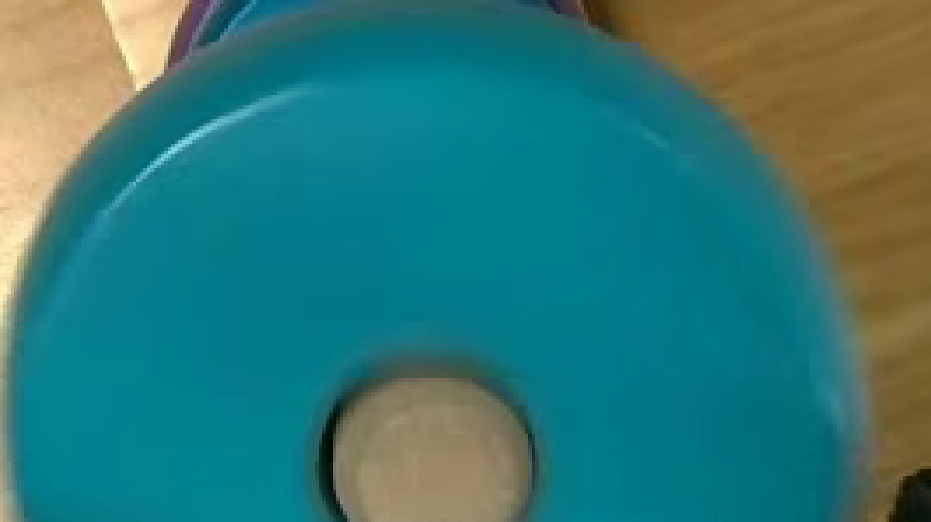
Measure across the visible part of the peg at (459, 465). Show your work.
Real size ≈ 1.4 cm
Edge pixels: (334, 465), (530, 465)
Apparent size = 530 - 334 = 196 px
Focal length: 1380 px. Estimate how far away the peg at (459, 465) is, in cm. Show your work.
Distance = focal length · real size / apparent size = 1380 · 1.4 / 196 = 9.9 cm
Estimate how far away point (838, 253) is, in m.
0.287
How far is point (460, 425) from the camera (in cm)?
9.9
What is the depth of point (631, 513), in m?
0.102
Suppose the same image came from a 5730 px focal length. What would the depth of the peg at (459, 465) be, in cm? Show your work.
Distance = focal length · real size / apparent size = 5730 · 1.4 / 196 = 40.9 cm
